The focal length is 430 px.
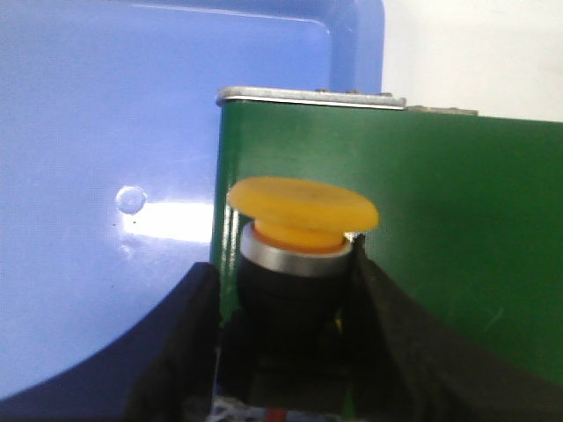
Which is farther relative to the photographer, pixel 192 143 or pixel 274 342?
pixel 192 143

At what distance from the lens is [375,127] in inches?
7.02

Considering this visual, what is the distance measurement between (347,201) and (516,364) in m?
0.12

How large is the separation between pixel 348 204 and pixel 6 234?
211 mm

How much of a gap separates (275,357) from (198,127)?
6.65 inches

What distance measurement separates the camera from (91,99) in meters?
0.24

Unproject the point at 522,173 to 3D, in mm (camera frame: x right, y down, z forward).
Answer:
(98, -8, 180)

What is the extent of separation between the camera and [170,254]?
24.0cm

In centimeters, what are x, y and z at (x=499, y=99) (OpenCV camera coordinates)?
(12.6, -5.4, 25.4)

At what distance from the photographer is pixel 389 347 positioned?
0.07 metres

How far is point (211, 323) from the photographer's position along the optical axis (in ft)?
0.27

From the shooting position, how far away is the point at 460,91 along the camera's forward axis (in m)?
0.25

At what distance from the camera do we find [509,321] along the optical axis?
17.6 centimetres

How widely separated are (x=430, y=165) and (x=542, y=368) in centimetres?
9.3

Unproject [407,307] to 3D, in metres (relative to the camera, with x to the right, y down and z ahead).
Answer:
(0.025, 0.023, 0.088)

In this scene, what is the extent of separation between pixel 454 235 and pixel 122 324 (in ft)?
0.58

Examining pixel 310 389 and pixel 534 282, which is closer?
pixel 310 389

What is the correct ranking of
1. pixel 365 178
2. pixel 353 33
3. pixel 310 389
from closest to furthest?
pixel 310 389, pixel 365 178, pixel 353 33

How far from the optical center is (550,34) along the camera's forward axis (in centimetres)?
25.5

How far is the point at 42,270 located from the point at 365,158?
18.2 cm

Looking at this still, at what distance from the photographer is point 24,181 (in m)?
0.24

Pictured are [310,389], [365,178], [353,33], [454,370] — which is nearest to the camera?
[454,370]

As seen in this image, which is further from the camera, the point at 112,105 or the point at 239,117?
the point at 112,105
